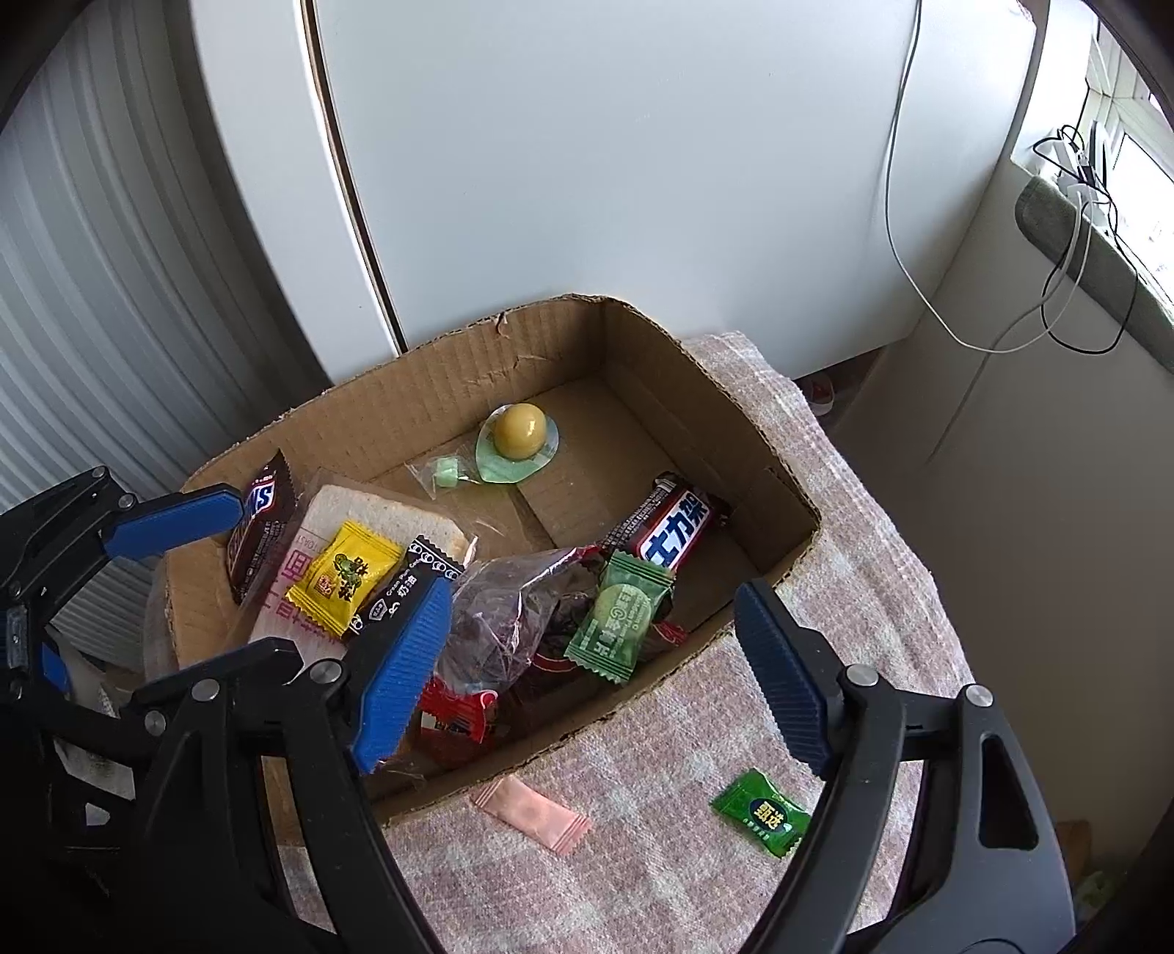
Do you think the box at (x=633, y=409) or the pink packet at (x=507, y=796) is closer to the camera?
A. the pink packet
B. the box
A
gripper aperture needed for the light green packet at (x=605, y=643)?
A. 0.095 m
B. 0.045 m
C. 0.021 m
C
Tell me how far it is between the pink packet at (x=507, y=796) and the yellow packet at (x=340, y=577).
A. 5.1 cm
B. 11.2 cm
B
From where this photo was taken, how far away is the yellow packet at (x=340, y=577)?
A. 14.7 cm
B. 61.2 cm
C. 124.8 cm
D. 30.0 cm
A
